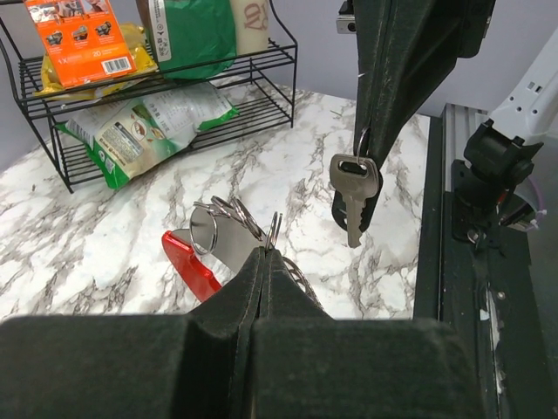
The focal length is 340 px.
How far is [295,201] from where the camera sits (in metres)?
0.572

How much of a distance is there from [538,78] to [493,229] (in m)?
0.227

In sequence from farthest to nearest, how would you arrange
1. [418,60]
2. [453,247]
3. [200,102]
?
1. [200,102]
2. [453,247]
3. [418,60]

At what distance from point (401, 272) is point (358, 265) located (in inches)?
2.41

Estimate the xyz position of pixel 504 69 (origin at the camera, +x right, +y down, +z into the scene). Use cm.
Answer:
(45.6, -29.5, 69.0)

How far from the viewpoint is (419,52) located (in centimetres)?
14.7

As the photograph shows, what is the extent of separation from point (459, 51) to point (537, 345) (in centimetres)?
41.9

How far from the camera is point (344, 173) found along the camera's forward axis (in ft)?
0.529

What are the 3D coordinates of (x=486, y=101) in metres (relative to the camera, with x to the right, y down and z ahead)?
(0.455, -0.247, 0.748)

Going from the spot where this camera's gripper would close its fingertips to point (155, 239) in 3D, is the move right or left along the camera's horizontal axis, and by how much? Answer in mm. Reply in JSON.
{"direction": "left", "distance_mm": 181}

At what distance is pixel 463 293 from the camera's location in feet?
1.544

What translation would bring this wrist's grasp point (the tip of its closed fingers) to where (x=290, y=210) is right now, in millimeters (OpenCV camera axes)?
(22, -23, 408)

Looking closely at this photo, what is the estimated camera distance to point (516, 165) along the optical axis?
47.3 cm

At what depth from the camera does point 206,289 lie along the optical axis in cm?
19.2

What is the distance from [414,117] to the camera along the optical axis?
0.755 metres

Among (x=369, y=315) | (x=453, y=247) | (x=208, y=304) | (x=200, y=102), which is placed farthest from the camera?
(x=200, y=102)

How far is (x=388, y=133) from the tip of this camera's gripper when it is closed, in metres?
0.076

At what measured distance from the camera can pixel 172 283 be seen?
462mm

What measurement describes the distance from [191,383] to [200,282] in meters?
0.158

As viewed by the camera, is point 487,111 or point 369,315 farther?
point 487,111

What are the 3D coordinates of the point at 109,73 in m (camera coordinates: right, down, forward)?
(-0.240, -0.195, 0.471)

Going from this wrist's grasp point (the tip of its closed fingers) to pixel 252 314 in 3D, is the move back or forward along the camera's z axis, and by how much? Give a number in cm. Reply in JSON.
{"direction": "back", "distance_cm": 7.0}

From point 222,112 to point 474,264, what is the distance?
477 millimetres

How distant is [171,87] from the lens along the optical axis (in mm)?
535

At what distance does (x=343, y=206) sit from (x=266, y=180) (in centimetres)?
43.3

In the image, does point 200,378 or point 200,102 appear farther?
point 200,102
